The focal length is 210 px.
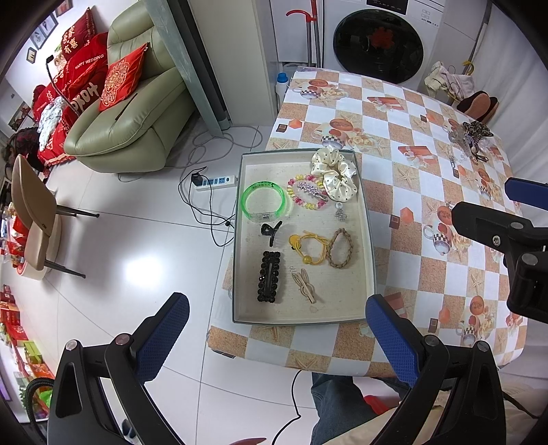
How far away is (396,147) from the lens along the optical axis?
38.7cm

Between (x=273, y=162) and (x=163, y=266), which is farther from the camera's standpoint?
(x=163, y=266)

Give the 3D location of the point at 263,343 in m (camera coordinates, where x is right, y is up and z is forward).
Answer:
(-0.021, -0.171, 0.297)

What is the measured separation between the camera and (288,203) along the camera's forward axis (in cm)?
36.3

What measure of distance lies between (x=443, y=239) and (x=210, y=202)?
0.989 metres

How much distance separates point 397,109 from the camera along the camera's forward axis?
420mm

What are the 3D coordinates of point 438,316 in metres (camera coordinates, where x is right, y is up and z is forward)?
(0.294, -0.150, 0.277)

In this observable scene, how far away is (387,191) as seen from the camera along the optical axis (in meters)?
0.358

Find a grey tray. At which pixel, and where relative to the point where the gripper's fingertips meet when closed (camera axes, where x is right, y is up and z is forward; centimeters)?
(365, 212), offset (14.4, 6.9, 18.7)

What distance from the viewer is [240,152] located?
3.645 ft

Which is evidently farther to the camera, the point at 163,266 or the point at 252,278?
the point at 163,266

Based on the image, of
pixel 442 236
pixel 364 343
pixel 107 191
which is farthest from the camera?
pixel 107 191

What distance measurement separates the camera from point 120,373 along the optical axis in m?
0.044

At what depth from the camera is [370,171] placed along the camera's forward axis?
1.229 ft

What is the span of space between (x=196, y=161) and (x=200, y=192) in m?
0.230

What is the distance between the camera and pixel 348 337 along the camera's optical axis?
0.290 m

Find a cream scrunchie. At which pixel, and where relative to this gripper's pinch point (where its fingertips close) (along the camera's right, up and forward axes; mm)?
(337,175), offset (108, 138, 219)

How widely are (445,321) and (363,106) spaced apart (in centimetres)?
51.4

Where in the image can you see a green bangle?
[265, 204]

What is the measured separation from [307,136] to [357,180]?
15.1 cm

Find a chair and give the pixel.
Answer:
(34,219)

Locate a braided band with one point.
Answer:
[341, 248]

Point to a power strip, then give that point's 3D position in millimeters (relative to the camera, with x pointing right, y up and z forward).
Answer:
[214, 181], at (-322, 271, 1044)
